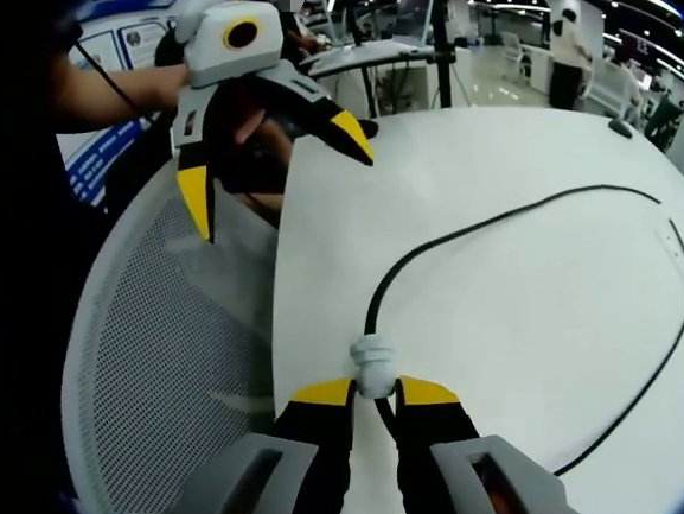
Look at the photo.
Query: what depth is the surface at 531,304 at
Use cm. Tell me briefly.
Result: Approximately 18.2 cm.
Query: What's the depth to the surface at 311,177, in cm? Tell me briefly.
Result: 39.1 cm.
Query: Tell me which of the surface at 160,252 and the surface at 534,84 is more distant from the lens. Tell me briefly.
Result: The surface at 534,84.
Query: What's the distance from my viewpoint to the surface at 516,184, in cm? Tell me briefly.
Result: Somewhere near 27.8 cm.
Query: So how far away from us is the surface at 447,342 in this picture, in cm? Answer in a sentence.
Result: That's 18.8 cm.
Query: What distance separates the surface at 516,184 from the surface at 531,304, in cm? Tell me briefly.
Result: Somewhere around 18.8 cm.
